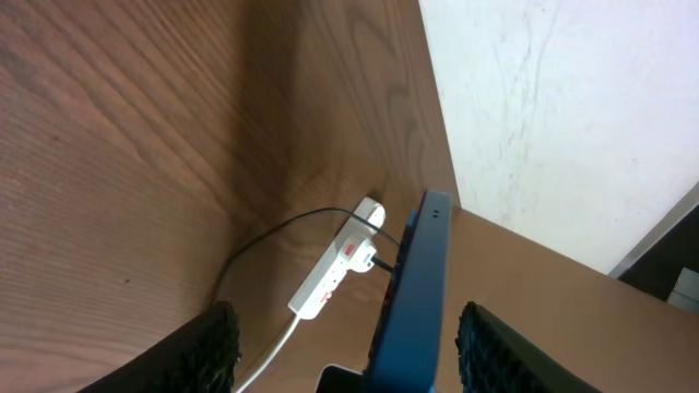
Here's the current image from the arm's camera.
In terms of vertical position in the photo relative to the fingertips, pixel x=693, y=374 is further down.
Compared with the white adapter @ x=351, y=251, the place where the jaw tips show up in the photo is lower.
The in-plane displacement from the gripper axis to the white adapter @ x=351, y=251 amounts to 0.001 meters left and 0.224 meters down.
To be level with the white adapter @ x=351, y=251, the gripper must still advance 0.354 meters.
